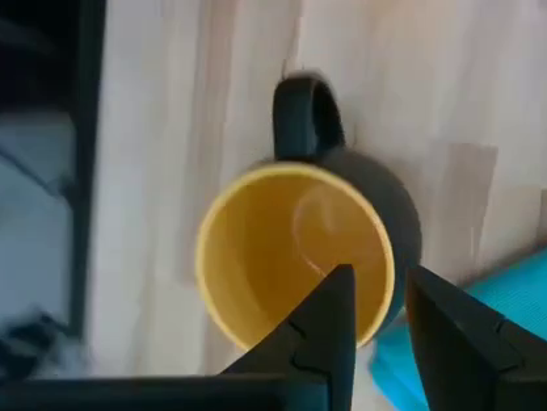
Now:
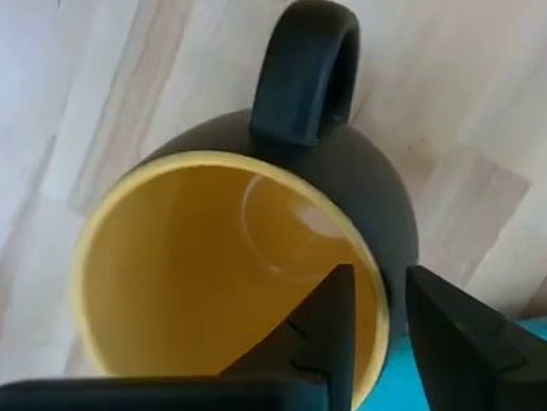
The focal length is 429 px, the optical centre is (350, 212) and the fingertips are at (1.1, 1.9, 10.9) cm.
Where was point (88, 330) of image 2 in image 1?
[216, 313]
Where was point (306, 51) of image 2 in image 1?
[294, 109]
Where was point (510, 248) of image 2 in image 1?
[502, 202]
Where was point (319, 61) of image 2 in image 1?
[303, 112]
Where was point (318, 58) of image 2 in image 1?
[302, 110]
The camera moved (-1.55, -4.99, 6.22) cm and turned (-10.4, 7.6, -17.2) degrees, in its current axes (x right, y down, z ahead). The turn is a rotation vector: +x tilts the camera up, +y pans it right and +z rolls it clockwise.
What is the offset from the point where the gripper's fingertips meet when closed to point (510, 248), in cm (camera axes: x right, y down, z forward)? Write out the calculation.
In image 1: (502, 202)
Lens distortion: small
Without the rotation = (502, 202) rotated by (10.4, -7.6, 17.2) degrees = (450, 162)
Shift in y = 162 − 248 = -86 px
Pixels from centre = 162 − 212 = -50 px
Depth = (focal length × move down − pixels from centre × move ahead) ÷ shift = (429 × (-4.99) − (-50) × 6.22) ÷ (-86) = (-2140.71 − (-311)) ÷ (-86) = -1829.71 ÷ (-86) = 21.3 cm
Right of the camera = (x − centre x) × depth ÷ focal length = (510 − 350) × 21.3 ÷ 429 = 7.9 cm
Down from the camera = (y − centre y) × depth ÷ focal length = (248 − 212) × 21.3 ÷ 429 = 1.8 cm
Offset = (right, down, depth) − fingertips = (7.9, 1.8, 21.3) − (1.1, 1.9, 10.9) = (6.8, -0.1, 10.4) cm
Is that point where the fingertips would close? no
